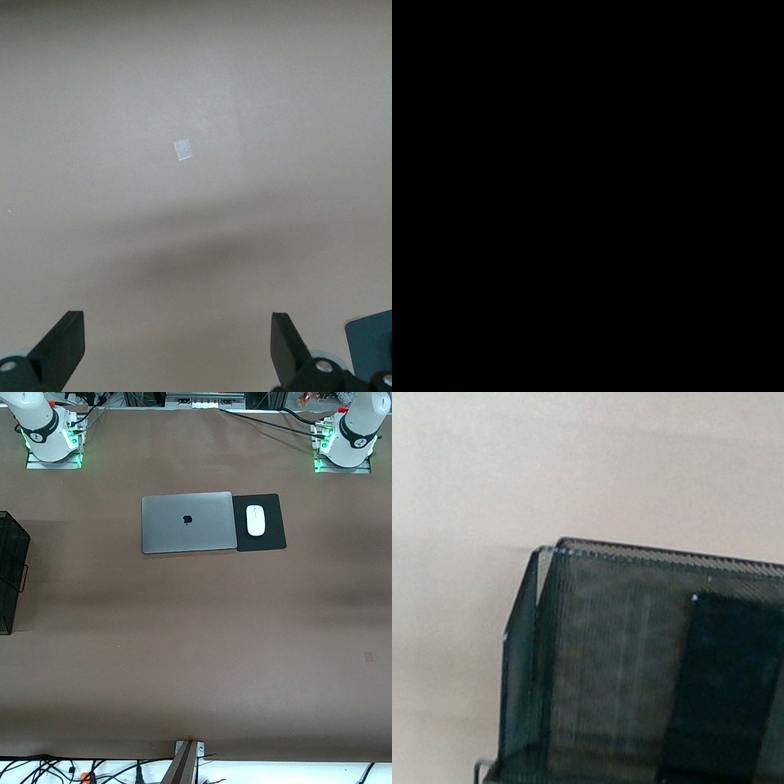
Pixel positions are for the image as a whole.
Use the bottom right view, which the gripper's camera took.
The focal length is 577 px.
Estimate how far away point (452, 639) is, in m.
0.49
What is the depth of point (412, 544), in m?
0.47
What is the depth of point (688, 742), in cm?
49.6
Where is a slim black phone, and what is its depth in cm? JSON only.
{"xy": [726, 688], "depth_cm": 48.0}
